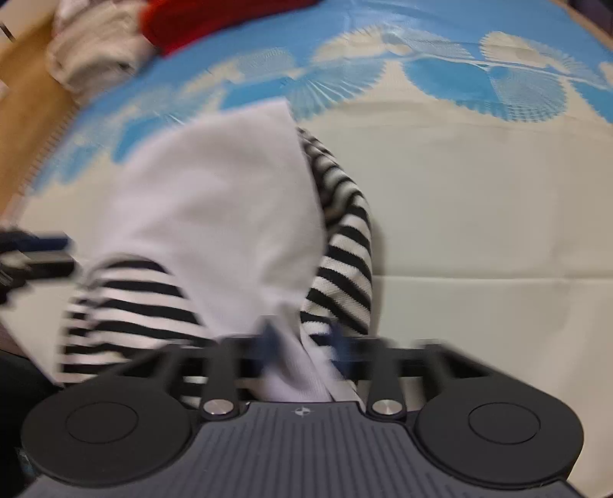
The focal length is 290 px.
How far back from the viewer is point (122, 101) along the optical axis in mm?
669

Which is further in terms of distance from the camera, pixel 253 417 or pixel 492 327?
pixel 492 327

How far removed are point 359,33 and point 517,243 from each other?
0.479 meters

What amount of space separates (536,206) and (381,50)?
0.346 meters

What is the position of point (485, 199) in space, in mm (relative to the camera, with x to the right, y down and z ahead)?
(156, -52, 208)

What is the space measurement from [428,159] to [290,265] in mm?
188

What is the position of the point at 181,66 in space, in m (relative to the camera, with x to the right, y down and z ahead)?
(-0.343, -0.538, 0.612)

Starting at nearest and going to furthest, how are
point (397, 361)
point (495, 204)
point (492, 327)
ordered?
point (397, 361) < point (492, 327) < point (495, 204)

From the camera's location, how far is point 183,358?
0.082 metres

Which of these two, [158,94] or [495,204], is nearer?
[495,204]

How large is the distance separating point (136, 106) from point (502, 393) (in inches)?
32.95

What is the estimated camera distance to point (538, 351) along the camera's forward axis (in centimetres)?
14.6

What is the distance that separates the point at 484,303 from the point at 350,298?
11.2 cm

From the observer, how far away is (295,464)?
0.144 feet

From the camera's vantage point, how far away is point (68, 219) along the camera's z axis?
444 millimetres

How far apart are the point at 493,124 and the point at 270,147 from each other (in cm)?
25.6

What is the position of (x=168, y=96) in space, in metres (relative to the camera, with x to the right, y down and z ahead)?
(-0.309, -0.373, 0.523)

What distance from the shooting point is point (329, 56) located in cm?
38.9

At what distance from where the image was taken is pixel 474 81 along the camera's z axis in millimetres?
274

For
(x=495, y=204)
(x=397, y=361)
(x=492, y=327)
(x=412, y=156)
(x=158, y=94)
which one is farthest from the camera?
(x=158, y=94)

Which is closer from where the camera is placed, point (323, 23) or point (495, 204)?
point (495, 204)

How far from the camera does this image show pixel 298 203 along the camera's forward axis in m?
0.150

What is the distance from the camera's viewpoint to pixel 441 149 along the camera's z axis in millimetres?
243
